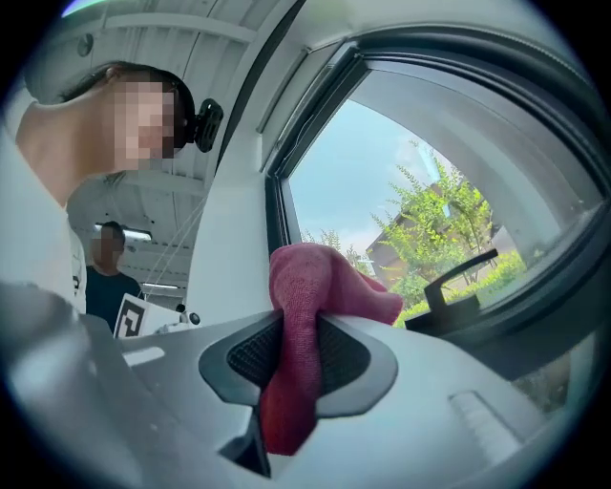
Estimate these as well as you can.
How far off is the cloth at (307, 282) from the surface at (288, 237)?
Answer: 43.6 centimetres
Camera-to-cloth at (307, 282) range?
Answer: 10.2 centimetres
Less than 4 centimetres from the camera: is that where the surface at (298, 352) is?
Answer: no
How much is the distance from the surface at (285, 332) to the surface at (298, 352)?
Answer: 1.6 centimetres
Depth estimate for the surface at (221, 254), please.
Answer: 39.5 centimetres
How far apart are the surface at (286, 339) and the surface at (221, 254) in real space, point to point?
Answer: 38.7 centimetres
